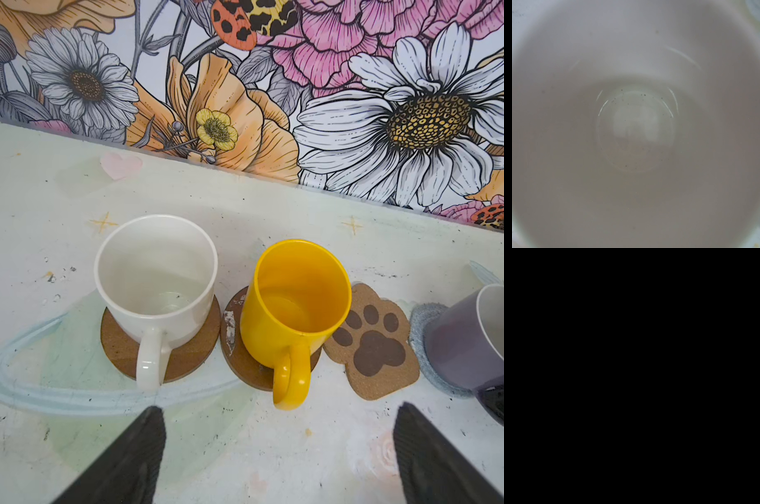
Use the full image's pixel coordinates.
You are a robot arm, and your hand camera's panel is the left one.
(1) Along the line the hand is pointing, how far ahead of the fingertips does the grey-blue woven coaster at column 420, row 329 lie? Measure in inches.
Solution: Roughly 8.9 in.
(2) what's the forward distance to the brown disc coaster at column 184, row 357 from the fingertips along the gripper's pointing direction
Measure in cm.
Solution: About 15.0 cm, forward only.
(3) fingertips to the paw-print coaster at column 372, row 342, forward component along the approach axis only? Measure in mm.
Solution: 200 mm ahead.
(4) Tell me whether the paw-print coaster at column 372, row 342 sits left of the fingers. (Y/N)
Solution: N
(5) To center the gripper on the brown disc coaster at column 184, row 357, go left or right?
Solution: Pretty sure it's left.
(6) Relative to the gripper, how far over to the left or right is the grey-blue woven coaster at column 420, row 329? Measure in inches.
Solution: Close to 6.9 in right.
